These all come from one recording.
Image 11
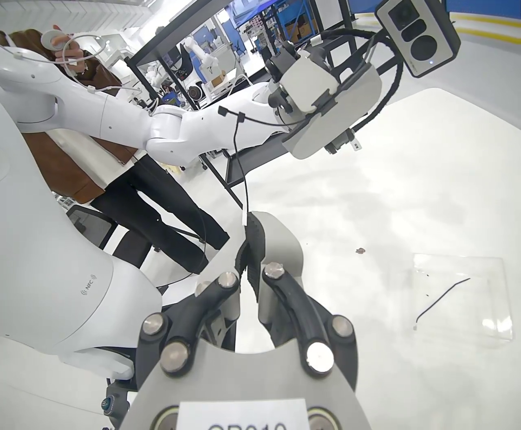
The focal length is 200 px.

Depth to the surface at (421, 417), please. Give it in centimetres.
17.7 cm.
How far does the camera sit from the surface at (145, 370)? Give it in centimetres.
5.7 cm.
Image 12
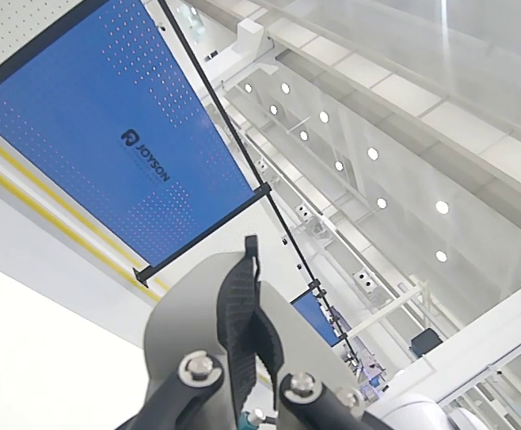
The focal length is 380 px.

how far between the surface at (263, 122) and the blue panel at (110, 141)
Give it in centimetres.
523.0 cm.
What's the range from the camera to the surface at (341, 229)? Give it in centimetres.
632.7 cm.
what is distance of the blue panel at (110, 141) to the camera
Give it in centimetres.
207.6 cm.
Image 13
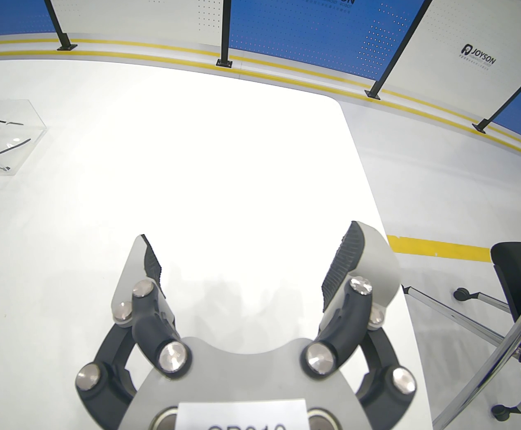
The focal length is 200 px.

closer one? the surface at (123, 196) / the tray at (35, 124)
The surface at (123, 196).
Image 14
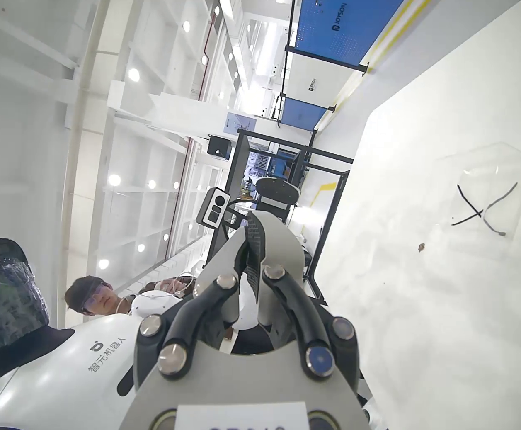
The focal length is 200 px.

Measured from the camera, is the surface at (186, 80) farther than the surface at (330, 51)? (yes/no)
Yes.
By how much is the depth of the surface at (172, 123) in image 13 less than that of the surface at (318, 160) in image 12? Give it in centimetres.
649.3 cm.
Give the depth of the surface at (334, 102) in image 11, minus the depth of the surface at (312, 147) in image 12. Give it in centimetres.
-671.2 cm.
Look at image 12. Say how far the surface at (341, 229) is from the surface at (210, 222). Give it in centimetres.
397.9 cm.
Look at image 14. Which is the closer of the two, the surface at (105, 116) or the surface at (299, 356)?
The surface at (299, 356).
